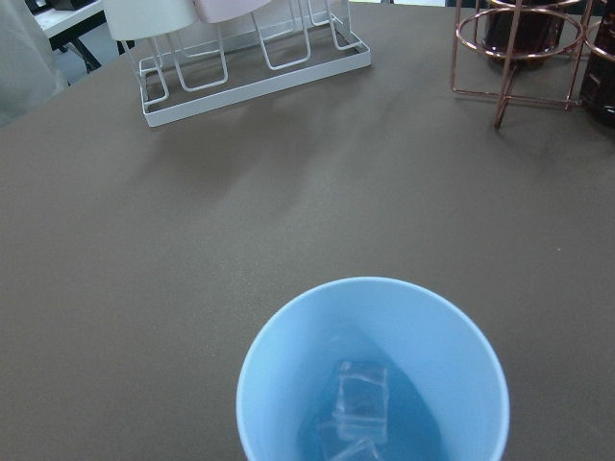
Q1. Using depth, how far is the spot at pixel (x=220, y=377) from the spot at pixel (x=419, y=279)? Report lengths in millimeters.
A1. approximately 121mm

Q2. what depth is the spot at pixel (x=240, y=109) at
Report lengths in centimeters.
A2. approximately 42cm

